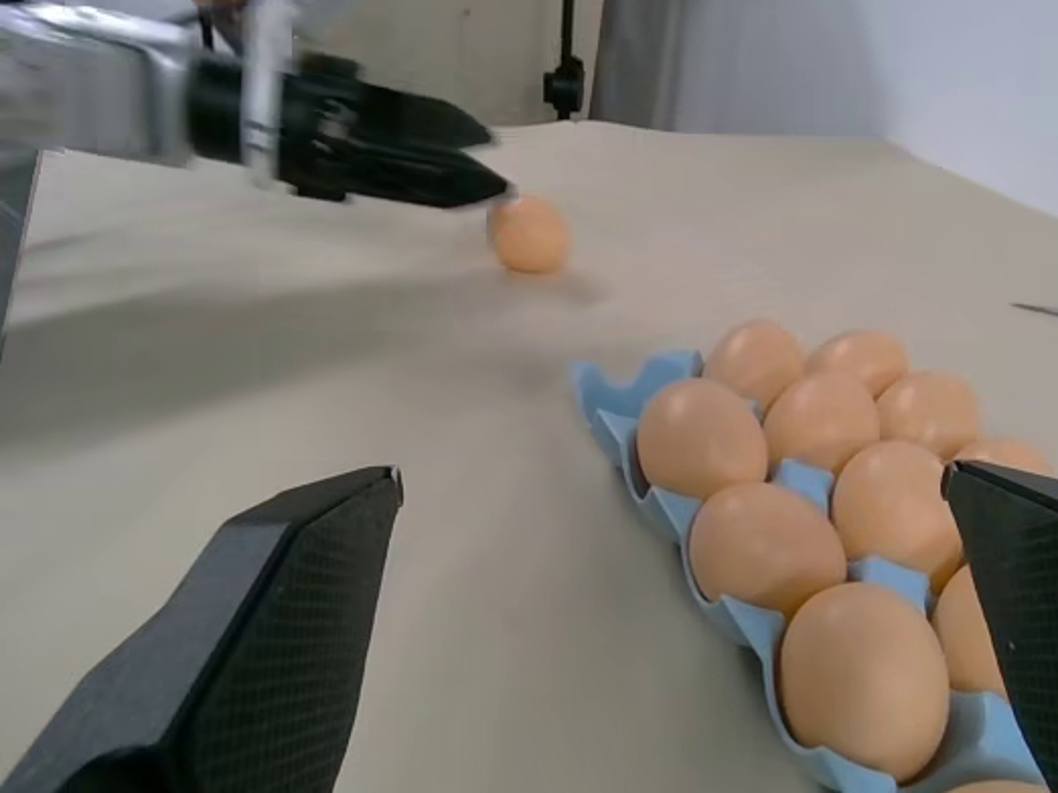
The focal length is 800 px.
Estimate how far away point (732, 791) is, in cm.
20.1
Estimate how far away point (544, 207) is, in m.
0.428
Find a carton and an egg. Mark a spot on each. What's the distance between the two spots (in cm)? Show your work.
Carton: pixel (602, 396), depth ≈ 30.2 cm
Egg: pixel (532, 232), depth ≈ 42.5 cm
Offset across the image ≈ 10.1 cm
Depth offset = 42.5 - 30.2 = 12.3 cm
Total distance = √(offset across the image² + depth offset²) = √(10.1² + 12.3²) = 15.9 cm
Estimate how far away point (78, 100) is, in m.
0.309
